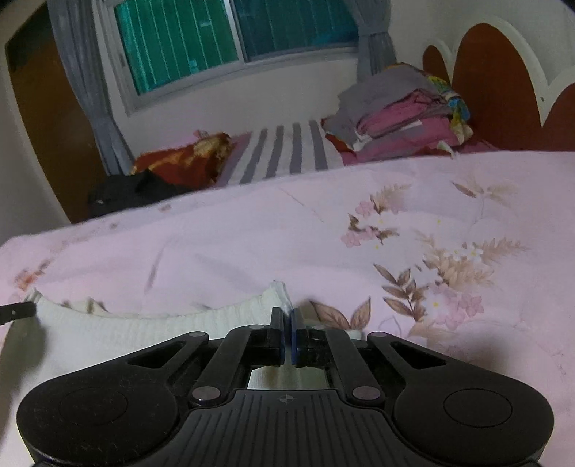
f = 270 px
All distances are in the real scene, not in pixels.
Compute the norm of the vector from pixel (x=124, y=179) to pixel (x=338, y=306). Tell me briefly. The distance is about 1168 mm.
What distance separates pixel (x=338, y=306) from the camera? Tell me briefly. 202 mm.
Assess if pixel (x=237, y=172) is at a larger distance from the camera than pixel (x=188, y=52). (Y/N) N
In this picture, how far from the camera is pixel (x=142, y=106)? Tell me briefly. Estimated at 1563 mm.
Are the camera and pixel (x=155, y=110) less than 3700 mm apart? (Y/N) Y
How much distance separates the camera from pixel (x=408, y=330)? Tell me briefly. Looks like 170 mm.
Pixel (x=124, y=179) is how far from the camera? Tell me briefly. Looks like 1035 mm.
